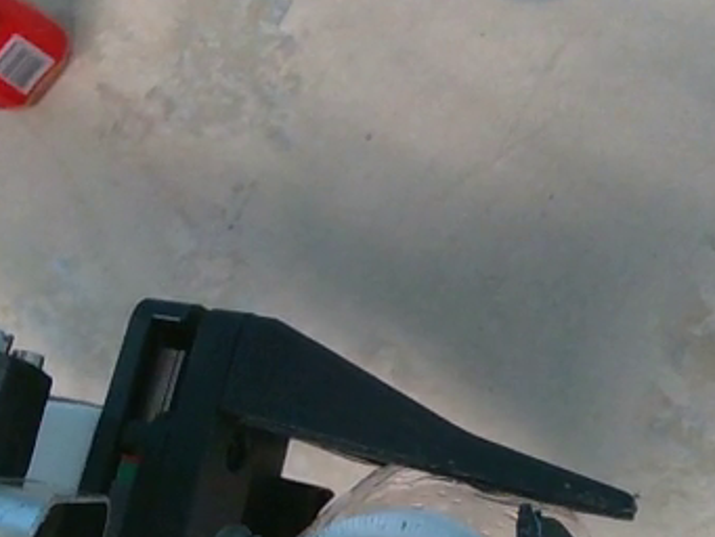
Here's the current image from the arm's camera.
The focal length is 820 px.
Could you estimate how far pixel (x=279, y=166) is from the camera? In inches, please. It's roughly 16.5 in from the lens.
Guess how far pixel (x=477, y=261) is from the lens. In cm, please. The camera is 36.6 cm from pixel (x=477, y=261).
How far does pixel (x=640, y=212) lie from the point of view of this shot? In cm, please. Approximately 34.6 cm.
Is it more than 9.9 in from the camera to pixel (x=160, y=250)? yes
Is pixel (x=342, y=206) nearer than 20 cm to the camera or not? no
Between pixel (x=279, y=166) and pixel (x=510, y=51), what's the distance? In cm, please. Approximately 12.6 cm.
